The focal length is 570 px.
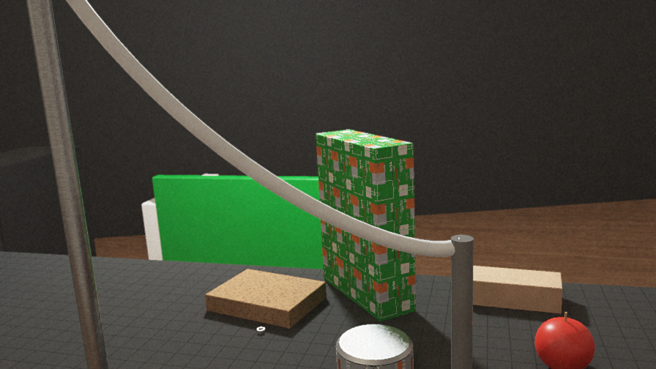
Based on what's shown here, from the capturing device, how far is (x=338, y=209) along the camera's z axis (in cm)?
80.3

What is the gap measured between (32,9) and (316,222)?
1.60 metres

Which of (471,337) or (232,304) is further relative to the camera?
(232,304)

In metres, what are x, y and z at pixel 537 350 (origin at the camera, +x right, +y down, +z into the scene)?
(0.226, 0.179, 0.611)

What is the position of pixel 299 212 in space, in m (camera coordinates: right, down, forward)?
(-0.101, 0.099, 1.986)

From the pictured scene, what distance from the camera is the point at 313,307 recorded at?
78.8 cm

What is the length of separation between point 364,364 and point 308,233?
4.635ft

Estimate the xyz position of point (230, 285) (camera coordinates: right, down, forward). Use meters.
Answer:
(-0.141, 0.146, 0.821)

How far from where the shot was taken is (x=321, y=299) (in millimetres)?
808

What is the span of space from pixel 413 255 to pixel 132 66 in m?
0.46

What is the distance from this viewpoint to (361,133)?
813 millimetres

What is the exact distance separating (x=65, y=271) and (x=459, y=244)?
0.79 meters

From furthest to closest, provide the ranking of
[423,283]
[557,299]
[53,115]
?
[423,283]
[557,299]
[53,115]

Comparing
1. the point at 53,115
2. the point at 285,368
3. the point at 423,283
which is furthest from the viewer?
the point at 423,283

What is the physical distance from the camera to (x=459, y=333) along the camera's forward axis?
42.8 centimetres

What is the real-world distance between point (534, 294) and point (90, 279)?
54.7cm

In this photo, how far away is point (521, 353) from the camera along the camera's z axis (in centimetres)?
65.0

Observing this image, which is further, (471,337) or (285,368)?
(285,368)

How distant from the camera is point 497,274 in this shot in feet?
2.56

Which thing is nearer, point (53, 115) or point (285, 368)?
point (53, 115)

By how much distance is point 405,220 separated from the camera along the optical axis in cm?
72.9

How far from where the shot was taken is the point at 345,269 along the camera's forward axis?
813 mm

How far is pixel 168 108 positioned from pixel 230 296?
42.5cm
